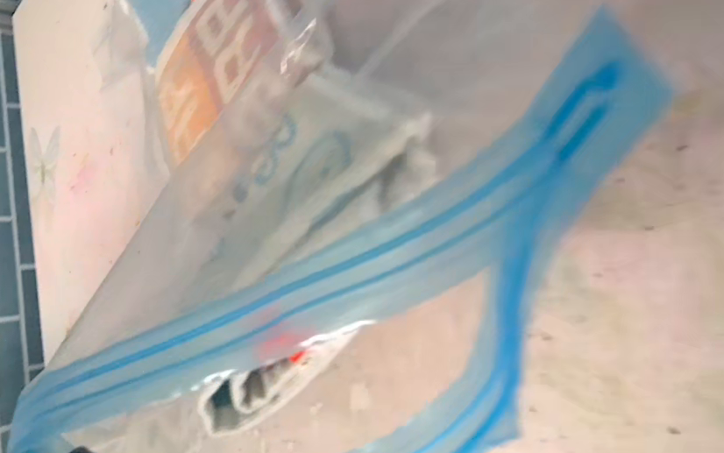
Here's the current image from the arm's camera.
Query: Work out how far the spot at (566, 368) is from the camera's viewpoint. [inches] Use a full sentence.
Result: The depth of the spot at (566, 368) is 10.9 inches.
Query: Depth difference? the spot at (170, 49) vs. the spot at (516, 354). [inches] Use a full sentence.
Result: In this image, the spot at (170, 49) is behind the spot at (516, 354) by roughly 5.0 inches.
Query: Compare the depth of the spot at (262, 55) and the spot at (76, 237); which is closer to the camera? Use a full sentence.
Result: Of the spot at (262, 55) and the spot at (76, 237), the lower depth value goes to the spot at (262, 55).
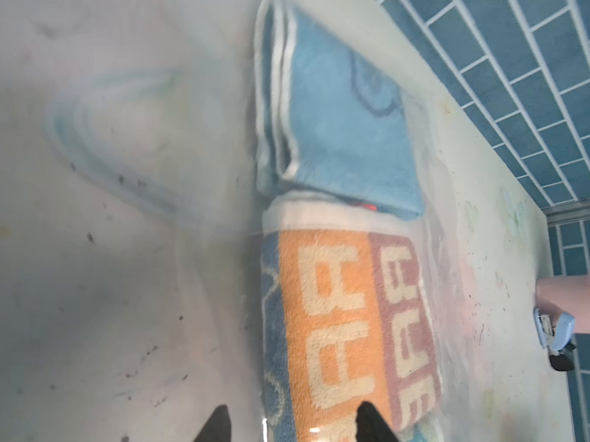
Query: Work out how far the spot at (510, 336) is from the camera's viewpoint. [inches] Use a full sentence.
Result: The depth of the spot at (510, 336) is 15.8 inches.
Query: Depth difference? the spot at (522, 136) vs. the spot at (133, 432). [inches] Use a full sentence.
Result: In this image, the spot at (522, 136) is behind the spot at (133, 432) by roughly 15.7 inches.
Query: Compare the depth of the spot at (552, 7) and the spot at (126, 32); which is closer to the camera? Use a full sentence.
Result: Of the spot at (552, 7) and the spot at (126, 32), the lower depth value goes to the spot at (126, 32).
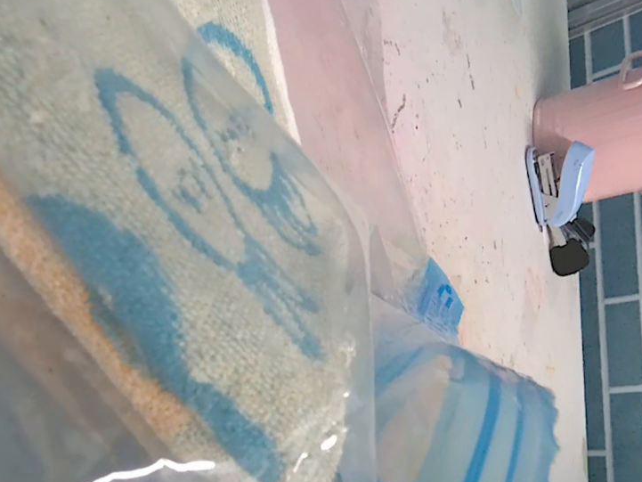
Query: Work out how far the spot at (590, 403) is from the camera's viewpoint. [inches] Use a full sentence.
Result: The depth of the spot at (590, 403) is 25.1 inches.
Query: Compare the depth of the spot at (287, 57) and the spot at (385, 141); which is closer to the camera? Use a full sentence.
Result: Of the spot at (287, 57) and the spot at (385, 141), the lower depth value goes to the spot at (287, 57).
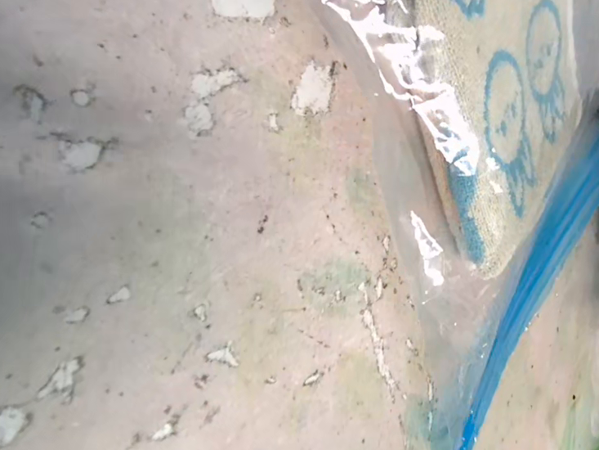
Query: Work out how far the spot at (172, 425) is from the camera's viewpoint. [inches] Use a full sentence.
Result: The depth of the spot at (172, 425) is 6.3 inches.
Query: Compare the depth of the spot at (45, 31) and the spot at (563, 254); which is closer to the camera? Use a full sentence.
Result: Of the spot at (45, 31) and the spot at (563, 254), the lower depth value goes to the spot at (45, 31).
